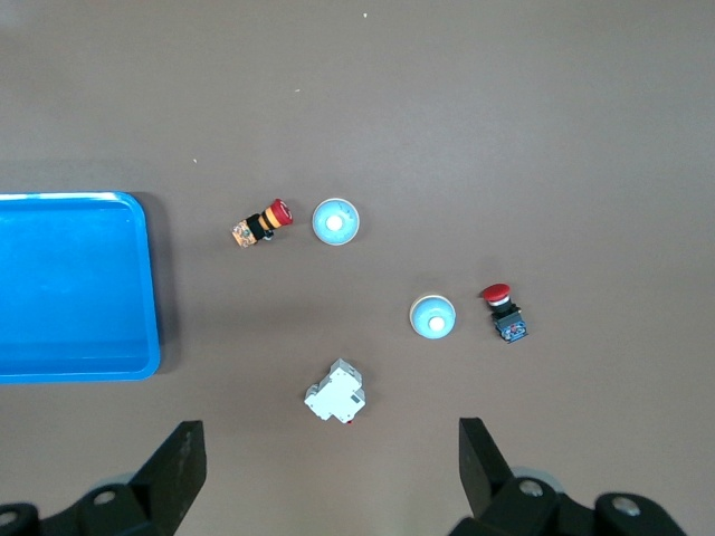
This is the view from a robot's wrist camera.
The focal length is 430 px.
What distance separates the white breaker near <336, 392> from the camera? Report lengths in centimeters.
The white breaker near <336, 392> sits about 60.6 cm away.
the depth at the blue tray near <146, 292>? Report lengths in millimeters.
Approximately 579 mm.
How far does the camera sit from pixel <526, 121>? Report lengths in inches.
About 22.5 in.
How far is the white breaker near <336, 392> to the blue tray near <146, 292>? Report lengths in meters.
They're about 0.292 m apart.
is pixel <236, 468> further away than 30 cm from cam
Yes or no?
yes
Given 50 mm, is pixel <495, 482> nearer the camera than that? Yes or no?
no
